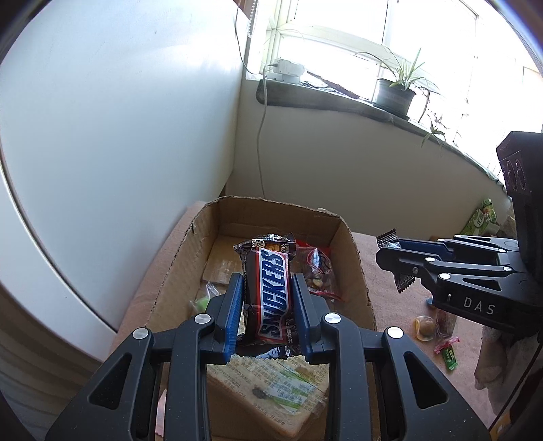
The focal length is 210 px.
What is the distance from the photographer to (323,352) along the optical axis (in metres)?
0.06

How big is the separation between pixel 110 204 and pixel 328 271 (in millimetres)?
229

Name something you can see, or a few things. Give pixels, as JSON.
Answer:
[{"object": "green sweet", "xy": [204, 302]}]

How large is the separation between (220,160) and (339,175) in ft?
1.28

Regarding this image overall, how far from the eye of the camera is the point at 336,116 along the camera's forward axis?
1.790 feet

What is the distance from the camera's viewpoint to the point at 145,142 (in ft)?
0.61

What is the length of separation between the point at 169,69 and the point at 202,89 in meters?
0.12

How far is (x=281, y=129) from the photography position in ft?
1.93

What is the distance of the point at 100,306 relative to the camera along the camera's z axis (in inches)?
5.38

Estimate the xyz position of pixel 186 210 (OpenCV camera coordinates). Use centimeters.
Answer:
(-14.5, -2.6, 35.1)

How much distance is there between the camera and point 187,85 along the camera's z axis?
9.22 inches

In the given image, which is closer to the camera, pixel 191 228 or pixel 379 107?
pixel 191 228

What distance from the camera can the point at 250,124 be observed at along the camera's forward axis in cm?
59.1

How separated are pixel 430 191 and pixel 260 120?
0.70 metres

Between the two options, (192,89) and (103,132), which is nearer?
(103,132)

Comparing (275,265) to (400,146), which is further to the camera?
(400,146)

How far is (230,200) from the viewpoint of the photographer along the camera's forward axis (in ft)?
0.82

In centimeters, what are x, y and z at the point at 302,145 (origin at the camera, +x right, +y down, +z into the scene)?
(10.8, -25.1, 61.1)
